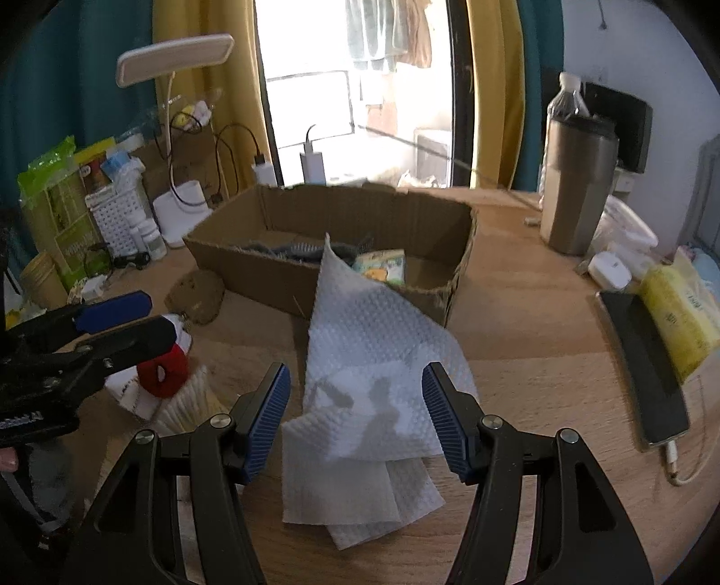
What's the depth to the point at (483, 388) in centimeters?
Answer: About 16.5 cm
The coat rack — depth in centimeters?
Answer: Not in the image
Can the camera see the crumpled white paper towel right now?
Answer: Yep
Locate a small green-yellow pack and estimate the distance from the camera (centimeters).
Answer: (380, 266), 22.3 cm
